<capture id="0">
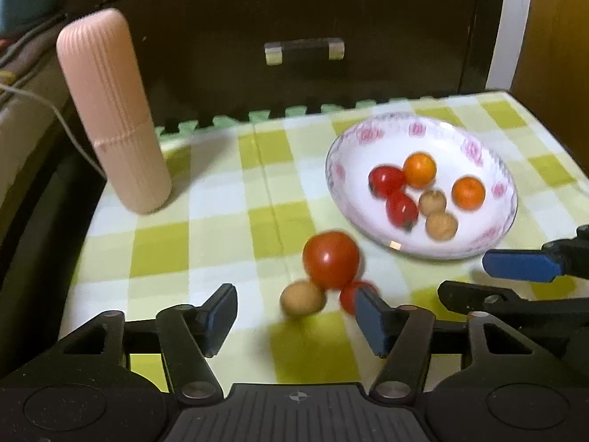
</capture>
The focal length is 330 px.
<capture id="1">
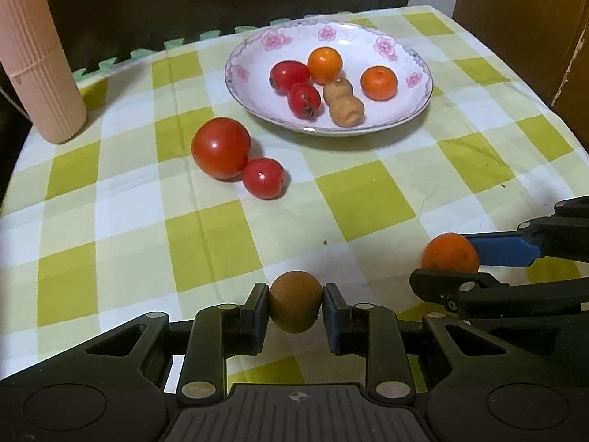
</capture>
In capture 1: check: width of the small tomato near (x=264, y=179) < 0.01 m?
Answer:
No.
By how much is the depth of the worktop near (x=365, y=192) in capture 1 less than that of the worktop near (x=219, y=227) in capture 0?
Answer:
0.056 m.
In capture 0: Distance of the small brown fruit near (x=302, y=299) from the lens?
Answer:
Roughly 0.221 m.
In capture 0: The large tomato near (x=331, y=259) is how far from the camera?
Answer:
Roughly 0.225 m.
